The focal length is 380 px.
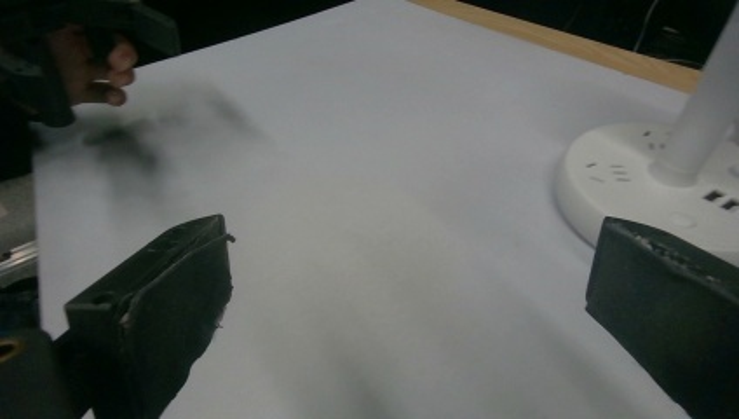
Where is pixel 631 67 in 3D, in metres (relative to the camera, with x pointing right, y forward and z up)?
(0.293, 0.419, 0.158)

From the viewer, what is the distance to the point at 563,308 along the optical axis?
0.656ft

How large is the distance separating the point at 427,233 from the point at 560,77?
24.6cm

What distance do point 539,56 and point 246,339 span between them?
400mm

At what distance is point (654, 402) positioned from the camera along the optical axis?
165 millimetres

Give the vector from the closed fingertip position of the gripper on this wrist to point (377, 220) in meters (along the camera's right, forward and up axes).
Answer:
(-0.003, 0.145, -0.001)

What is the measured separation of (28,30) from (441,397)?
340 mm

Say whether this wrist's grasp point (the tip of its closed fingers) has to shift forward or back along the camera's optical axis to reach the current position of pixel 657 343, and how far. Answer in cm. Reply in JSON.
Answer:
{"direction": "back", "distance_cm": 4.3}

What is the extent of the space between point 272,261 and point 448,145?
16.7 cm

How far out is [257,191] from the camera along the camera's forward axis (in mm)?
288

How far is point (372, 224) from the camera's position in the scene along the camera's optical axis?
0.255 metres

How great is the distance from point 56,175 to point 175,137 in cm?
10.0

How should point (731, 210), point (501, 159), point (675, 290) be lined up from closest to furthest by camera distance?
1. point (675, 290)
2. point (731, 210)
3. point (501, 159)

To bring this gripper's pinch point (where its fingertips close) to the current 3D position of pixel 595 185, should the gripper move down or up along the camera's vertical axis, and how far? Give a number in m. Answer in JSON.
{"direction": "up", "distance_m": 0.020}

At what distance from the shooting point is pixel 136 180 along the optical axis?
30.9 cm

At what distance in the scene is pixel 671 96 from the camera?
13.12 inches

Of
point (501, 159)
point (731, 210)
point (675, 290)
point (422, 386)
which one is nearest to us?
point (675, 290)

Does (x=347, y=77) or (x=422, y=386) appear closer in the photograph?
(x=422, y=386)

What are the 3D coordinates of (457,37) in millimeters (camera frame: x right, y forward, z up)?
(108, 460, 209)

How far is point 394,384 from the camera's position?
0.180m

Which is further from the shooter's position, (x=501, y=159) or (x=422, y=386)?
(x=501, y=159)

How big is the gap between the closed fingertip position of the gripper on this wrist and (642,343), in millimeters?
62

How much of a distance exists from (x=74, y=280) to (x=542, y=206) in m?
0.309

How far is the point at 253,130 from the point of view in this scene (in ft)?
1.145

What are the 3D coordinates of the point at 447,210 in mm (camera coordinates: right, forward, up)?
(53, 259, -1)

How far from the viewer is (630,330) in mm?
75

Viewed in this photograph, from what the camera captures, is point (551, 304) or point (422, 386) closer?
point (422, 386)
